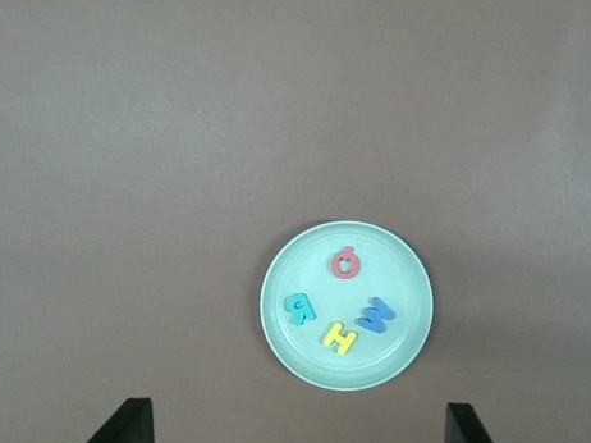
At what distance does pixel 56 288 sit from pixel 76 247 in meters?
0.056

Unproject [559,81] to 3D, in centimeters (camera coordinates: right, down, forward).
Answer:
(30.8, -16.4, 56.1)

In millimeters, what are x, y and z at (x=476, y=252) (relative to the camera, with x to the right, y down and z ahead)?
(217, 38, 578)

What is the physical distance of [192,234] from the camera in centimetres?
59.6

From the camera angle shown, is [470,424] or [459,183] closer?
[470,424]

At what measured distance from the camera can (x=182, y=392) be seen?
0.609m

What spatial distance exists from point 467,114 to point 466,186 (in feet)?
0.273

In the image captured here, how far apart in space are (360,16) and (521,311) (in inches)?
15.67

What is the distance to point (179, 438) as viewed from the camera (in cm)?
61.3

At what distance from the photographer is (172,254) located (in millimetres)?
599

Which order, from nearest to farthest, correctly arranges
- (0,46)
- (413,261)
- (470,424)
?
1. (470,424)
2. (413,261)
3. (0,46)

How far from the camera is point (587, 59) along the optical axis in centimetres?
55.8

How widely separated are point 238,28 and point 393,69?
0.600 feet

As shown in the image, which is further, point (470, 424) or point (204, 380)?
point (204, 380)

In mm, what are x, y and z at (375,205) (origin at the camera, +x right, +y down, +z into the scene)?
(95, -19, 581)

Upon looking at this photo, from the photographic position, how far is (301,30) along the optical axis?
574 millimetres

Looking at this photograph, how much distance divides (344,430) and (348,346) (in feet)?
0.373

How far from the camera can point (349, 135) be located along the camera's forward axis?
0.578 m

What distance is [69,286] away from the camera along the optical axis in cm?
60.8

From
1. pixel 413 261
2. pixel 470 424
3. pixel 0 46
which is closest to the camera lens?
pixel 470 424

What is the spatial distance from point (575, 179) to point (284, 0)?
39.8 cm

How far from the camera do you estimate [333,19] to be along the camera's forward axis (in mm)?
571
